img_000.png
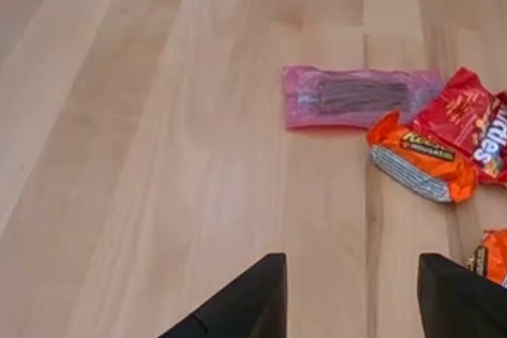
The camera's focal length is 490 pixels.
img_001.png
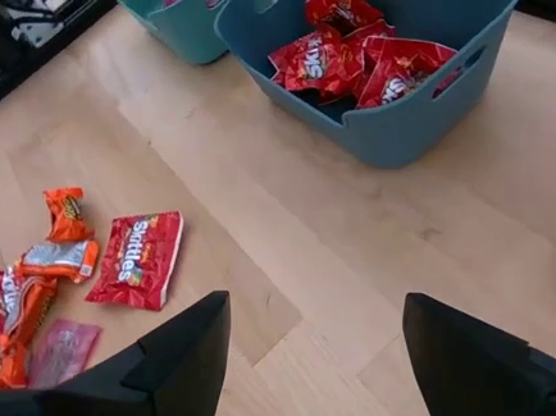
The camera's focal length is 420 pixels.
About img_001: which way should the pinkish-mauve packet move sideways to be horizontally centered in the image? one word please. right
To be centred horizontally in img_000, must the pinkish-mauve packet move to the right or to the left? left
